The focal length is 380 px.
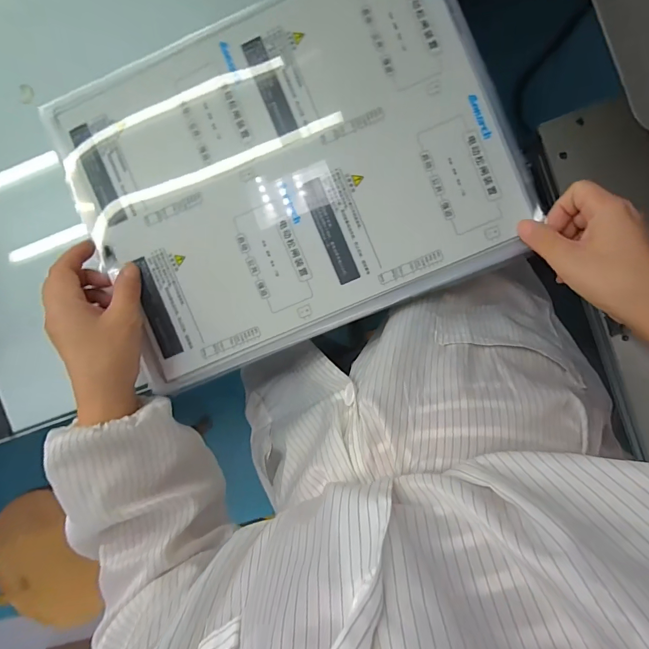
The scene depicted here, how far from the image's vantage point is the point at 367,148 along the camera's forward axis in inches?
12.88

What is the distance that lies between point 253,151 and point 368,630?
1.126 ft

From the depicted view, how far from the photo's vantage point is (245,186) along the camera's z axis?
346 millimetres

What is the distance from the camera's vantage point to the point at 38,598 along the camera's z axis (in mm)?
953

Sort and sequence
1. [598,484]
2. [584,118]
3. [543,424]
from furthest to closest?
[584,118] → [543,424] → [598,484]

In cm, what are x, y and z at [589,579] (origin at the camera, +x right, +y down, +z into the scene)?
(10.3, 9.8, 14.8)

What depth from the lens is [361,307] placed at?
347 millimetres

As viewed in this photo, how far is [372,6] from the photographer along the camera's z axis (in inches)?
12.29

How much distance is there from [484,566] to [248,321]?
263 millimetres

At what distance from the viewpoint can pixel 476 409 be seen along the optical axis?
0.868ft

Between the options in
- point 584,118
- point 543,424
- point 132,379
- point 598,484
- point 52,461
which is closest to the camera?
point 598,484

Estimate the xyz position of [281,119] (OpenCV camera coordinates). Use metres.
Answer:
(-0.038, -0.186, 0.337)

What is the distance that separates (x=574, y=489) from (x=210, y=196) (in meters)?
0.344

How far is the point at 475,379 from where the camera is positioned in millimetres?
287

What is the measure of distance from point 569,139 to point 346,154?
474 mm

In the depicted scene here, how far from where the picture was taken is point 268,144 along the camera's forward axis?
340 mm

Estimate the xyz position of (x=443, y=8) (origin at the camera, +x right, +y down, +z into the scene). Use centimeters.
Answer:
(10.2, -27.0, 30.3)

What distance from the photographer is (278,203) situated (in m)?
0.343

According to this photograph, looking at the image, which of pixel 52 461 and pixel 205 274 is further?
pixel 205 274

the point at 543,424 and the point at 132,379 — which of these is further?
the point at 132,379

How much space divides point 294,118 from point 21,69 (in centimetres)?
51.9

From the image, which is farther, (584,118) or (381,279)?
(584,118)

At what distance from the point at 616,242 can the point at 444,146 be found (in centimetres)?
15.5
